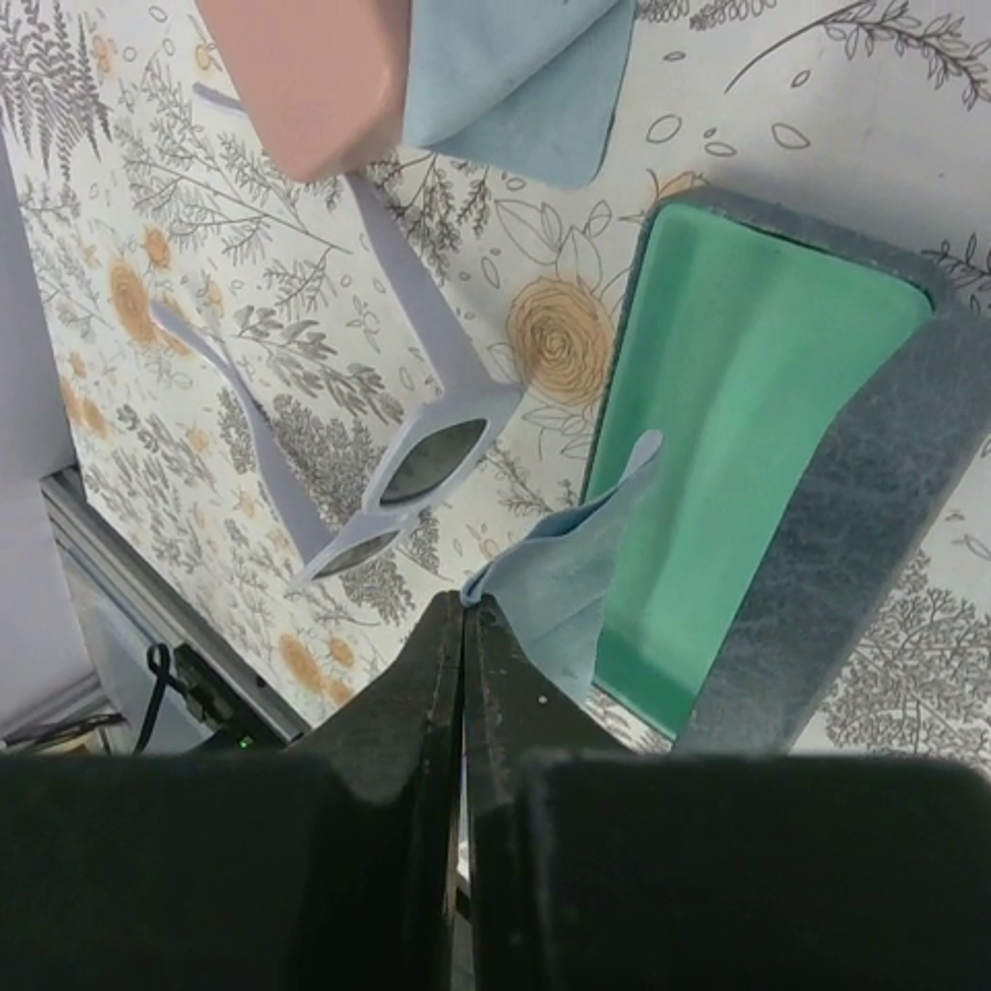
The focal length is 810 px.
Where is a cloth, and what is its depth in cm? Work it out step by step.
Position in the image: (510, 81)
Edge pixels: (409, 78), (615, 94)
Span in pixels = sqrt((615 - 409)^2 + (94 - 78)^2) = 207 px
Physical span ≈ 5.1 cm
Depth = focal length * physical span / span in pixels = 810 * 5.1 / 207 = 20.0 cm
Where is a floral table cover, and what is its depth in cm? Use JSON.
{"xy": [950, 129], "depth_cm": 15.3}
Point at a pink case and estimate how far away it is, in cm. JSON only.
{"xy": [318, 67], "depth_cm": 21.6}
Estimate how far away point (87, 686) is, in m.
0.88
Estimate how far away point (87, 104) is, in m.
0.37
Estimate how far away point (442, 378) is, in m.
0.24
